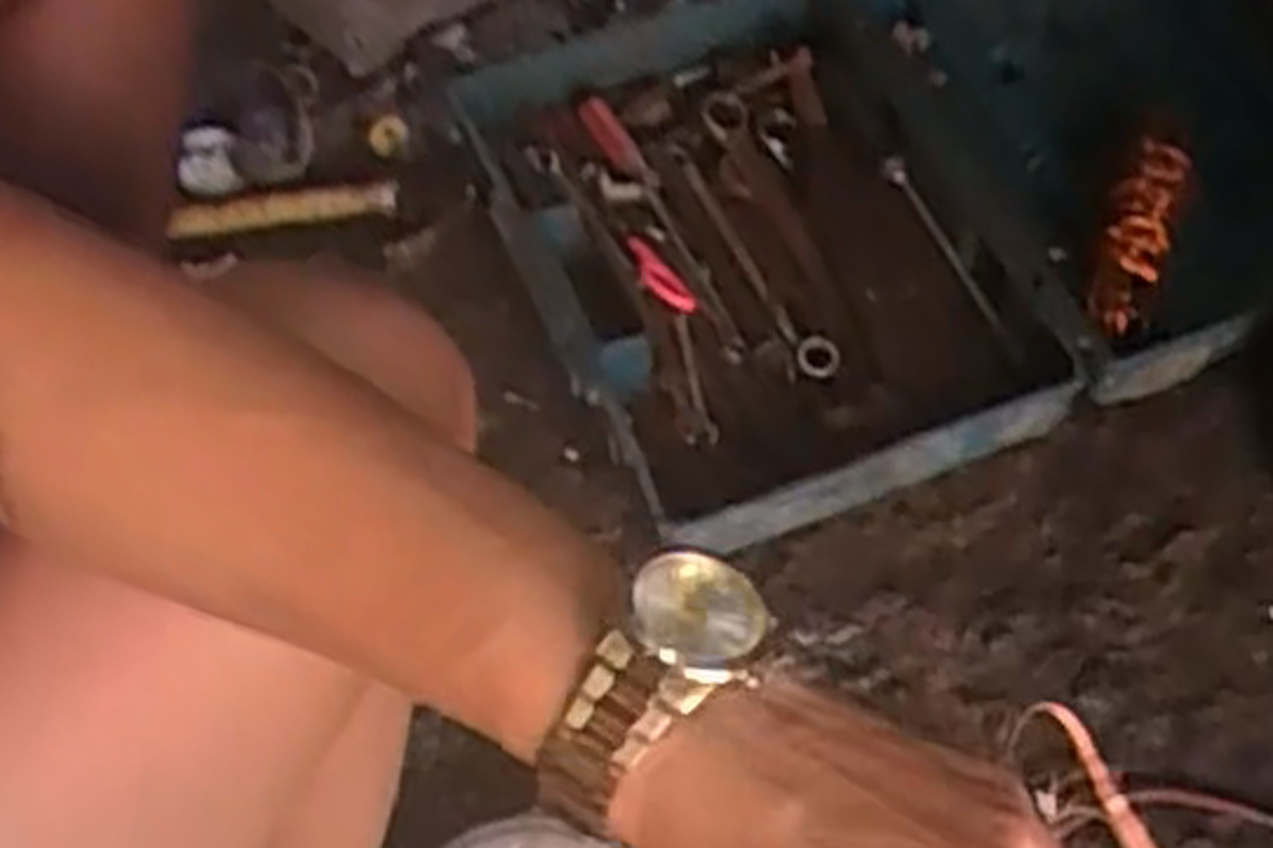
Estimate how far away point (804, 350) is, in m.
1.124
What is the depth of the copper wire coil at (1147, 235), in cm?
107.5
